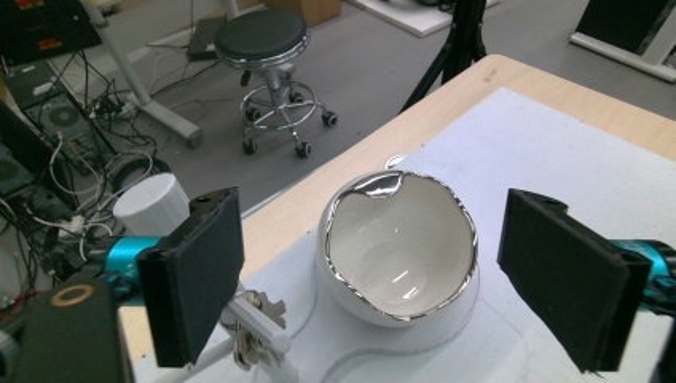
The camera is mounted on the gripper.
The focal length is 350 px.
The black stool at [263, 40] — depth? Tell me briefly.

I'd estimate 3.6 ft.

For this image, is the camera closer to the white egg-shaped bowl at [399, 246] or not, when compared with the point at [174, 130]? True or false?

true

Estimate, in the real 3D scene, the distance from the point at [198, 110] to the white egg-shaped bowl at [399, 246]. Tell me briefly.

About 5.1 ft, straight-line.

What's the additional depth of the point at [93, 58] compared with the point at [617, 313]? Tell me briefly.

6.5 ft.

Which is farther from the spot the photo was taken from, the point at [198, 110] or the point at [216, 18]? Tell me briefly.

Farther: the point at [216, 18]

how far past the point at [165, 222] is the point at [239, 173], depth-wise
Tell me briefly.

The point at [239, 173] is farther by 4.2 ft.

